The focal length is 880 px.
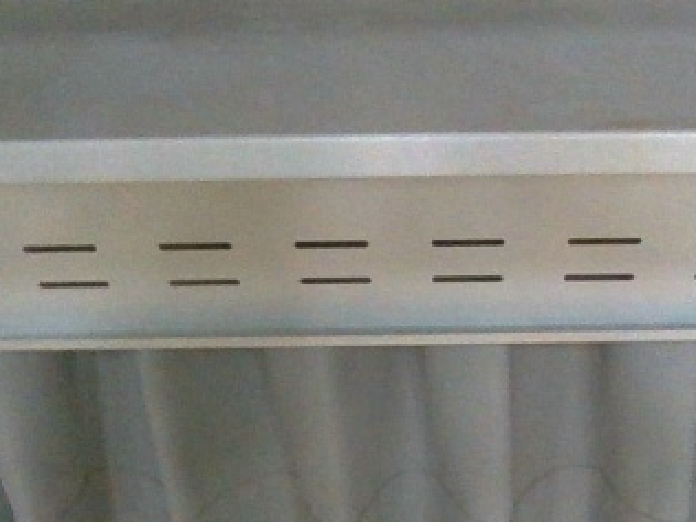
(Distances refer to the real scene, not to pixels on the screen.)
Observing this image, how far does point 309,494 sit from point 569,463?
23.2 centimetres

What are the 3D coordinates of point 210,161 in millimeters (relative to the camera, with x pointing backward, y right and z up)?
(-450, -67, 48)

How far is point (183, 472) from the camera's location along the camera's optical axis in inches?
28.68

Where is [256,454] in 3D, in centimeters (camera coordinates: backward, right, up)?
(-77.3, -8.0, -17.2)

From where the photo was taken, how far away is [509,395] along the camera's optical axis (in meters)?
0.706

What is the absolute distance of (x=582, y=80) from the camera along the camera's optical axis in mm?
456

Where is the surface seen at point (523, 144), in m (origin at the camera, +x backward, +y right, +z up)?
(-0.425, 0.085, 0.056)

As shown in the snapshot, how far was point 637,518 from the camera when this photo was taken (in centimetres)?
72.1

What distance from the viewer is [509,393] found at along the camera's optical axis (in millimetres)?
709

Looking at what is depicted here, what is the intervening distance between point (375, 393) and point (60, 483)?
27.3 cm

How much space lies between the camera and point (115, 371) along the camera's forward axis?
751 mm

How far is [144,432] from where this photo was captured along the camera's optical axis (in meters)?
0.763

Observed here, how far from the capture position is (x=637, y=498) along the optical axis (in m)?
0.720

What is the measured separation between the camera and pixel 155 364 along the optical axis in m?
0.702
